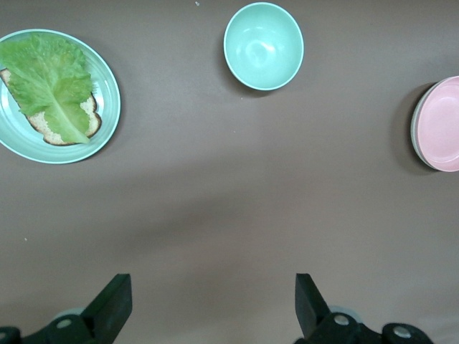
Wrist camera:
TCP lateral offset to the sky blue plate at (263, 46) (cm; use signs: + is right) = 7
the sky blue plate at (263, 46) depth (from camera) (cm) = 49
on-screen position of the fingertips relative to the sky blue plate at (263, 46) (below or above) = below
